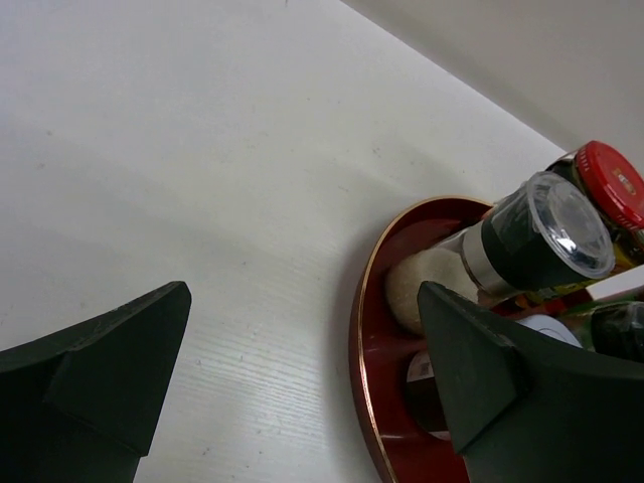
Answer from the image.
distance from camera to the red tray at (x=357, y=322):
246 millimeters
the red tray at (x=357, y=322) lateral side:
right
